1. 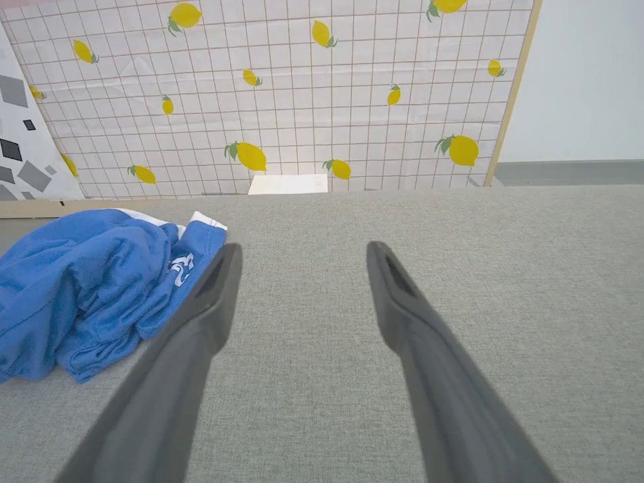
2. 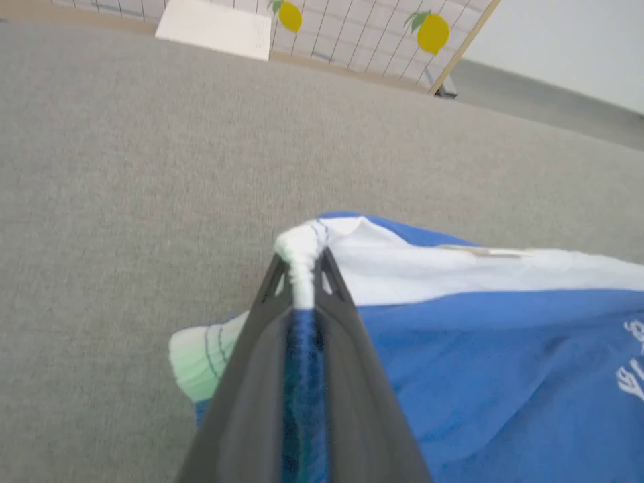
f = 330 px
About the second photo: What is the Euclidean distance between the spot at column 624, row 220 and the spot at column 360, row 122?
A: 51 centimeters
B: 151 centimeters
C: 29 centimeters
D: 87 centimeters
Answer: C
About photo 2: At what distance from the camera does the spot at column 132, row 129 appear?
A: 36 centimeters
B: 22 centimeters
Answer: B
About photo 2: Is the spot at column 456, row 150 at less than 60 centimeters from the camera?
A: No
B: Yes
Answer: B
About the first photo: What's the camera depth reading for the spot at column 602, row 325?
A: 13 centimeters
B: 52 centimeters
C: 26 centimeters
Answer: C
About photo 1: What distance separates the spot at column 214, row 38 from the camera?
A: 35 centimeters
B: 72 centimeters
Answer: B
